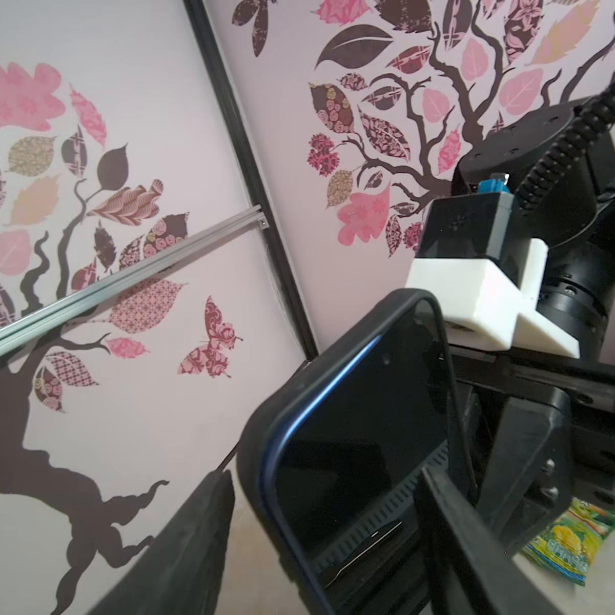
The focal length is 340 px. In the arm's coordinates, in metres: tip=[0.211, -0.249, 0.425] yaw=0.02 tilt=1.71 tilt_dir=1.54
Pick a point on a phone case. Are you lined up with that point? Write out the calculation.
Phone case: at (279, 411)
Spot straight below the gripper: (317, 492)
Offset right in the image ≈ 0.002 m
Offset up in the image ≈ -0.008 m, after correcting for the viewing angle (in raw pixels, the point is above the landing spot)
Image right, in the arm's axes = (cos(yaw), sin(yaw)) = (cos(0.02), sin(0.02)) = (1.000, 0.020)
Image up, in the arm's axes = (-sin(yaw), cos(yaw)) = (-0.020, 1.000)
Move = offset right · image right + offset up · image up = 0.002 · (1.000, 0.020) + (-0.008) · (-0.020, 1.000) = (0.002, -0.008) m
New position = tip + move = (0.211, -0.249) + (0.002, -0.008) = (0.213, -0.257) m
Distance to move = √(0.002² + (-0.008)²) = 0.008 m
Lined up (within 0.02 m)? 0.008 < 0.02, so yes
